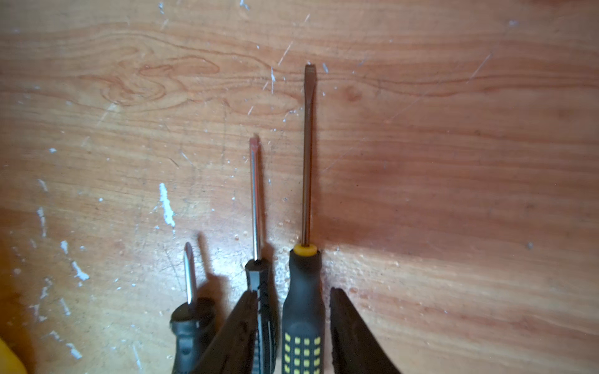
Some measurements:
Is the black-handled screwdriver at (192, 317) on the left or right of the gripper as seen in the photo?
The answer is left.
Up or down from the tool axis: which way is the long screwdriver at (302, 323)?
In the gripper's frame, the vertical direction toward the long screwdriver at (302, 323) is down.
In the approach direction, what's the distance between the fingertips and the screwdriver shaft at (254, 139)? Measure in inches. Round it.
Roughly 2in ahead of the tips.
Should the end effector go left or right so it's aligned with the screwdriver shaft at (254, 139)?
I'm going with left.
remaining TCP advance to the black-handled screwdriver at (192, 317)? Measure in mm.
Something like 15mm.
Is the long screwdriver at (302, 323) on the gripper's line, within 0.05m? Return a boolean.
True
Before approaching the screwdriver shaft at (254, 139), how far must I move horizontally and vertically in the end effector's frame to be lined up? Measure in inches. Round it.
Move the gripper 1in to the left and 2in up.
